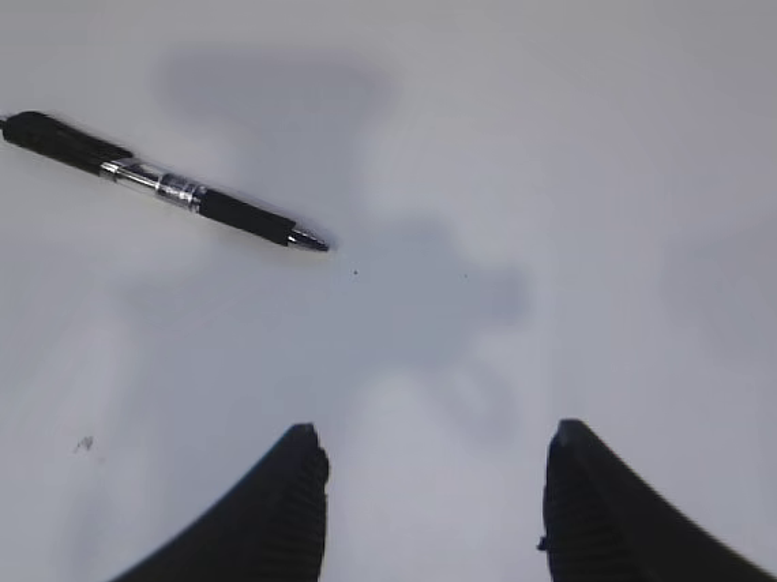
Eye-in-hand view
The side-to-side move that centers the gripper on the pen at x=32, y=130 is 0.159 metres to the left.
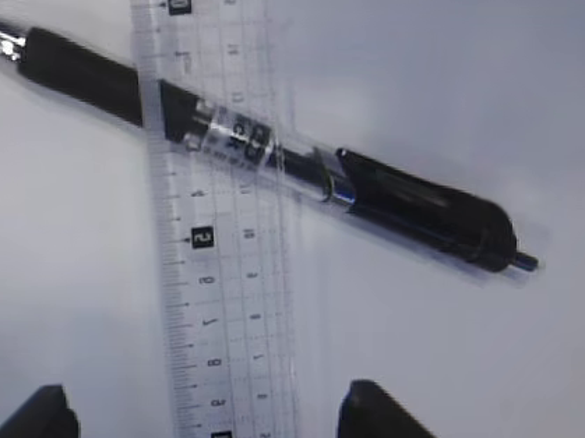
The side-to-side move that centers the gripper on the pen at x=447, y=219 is 0.060 metres to the right.
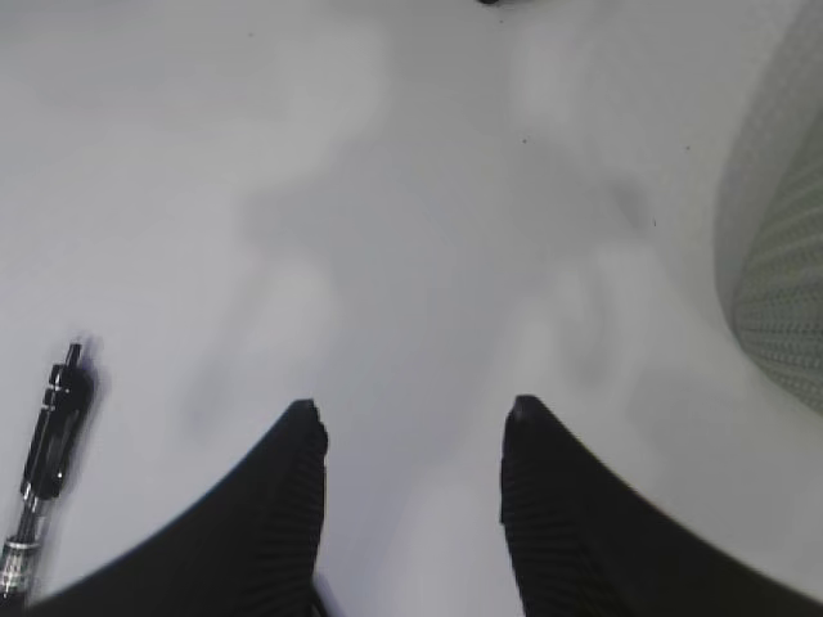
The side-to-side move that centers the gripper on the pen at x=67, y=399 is 0.126 metres to the left.
